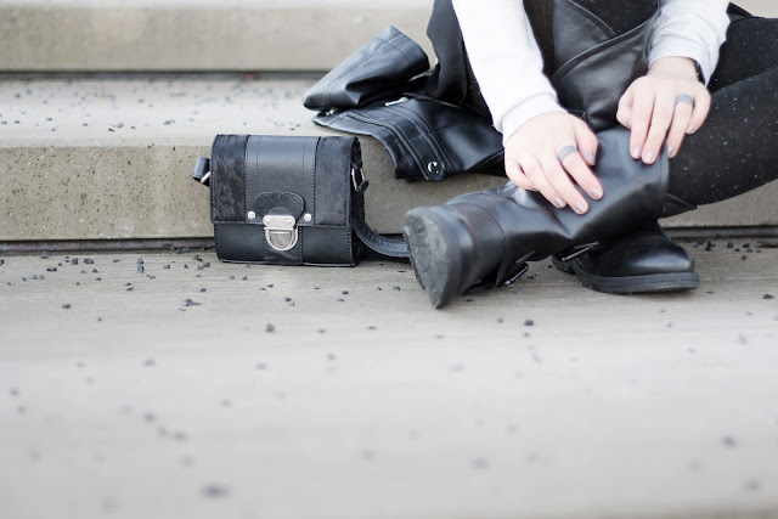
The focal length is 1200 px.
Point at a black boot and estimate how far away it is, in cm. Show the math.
Pixel: (530, 225)
Edge pixels: (413, 264), (666, 176)
Apparent size = √((666 − 413)² + (264 − 176)²) = 268 px
Actual size ≈ 33.0 cm
Distance = focal length × actual size / apparent size = 1200 × 33.0 / 268 = 147.8 cm
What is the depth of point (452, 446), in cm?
116.0
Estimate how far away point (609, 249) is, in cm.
156.7
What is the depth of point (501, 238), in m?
1.473
